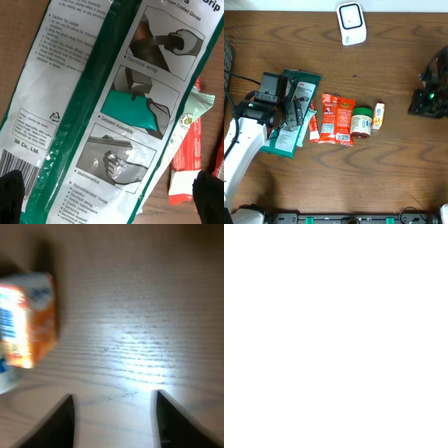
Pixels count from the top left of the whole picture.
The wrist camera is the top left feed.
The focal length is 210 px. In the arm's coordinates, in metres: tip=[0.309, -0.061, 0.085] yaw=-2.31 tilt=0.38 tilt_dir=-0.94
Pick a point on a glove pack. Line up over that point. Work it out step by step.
Glove pack: pixel (137, 103)
Going straight down, the gripper lands at: (99, 148)
Offset right in the picture: about 0.026 m
Offset up in the picture: about 0.033 m
Picture right, in the arm's axes = (cos(yaw), sin(yaw)) = (cos(-2.31), sin(-2.31)) = (-0.674, -0.739)
Picture up, in the arm's axes = (-sin(yaw), cos(yaw)) = (0.739, -0.674)
Move = offset right * picture right + offset up * picture up = 0.026 * (-0.674, -0.739) + 0.033 * (0.739, -0.674) = (0.007, -0.041) m
Goal = tip + move = (0.309, -0.061) + (0.007, -0.041) = (0.316, -0.102) m
Length of the move = sqrt(0.007^2 + (-0.041)^2) = 0.042 m
Already lined up (within 0.02 m)? 0.042 >= 0.02, so no
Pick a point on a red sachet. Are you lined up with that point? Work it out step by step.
Red sachet: pixel (186, 166)
Going straight down, the gripper lands at: (99, 148)
Offset right in the picture: about 0.080 m
Offset up in the picture: about -0.025 m
Picture right, in the arm's axes = (cos(yaw), sin(yaw)) = (cos(-2.31), sin(-2.31)) = (-0.674, -0.739)
Picture up, in the arm's axes = (-sin(yaw), cos(yaw)) = (0.739, -0.674)
Move = offset right * picture right + offset up * picture up = 0.080 * (-0.674, -0.739) + (-0.025) * (0.739, -0.674) = (-0.072, -0.042) m
Goal = tip + move = (0.309, -0.061) + (-0.072, -0.042) = (0.237, -0.103) m
Length of the move = sqrt((-0.072)^2 + (-0.042)^2) = 0.083 m
Lined up (within 0.02 m)? 0.083 >= 0.02, so no
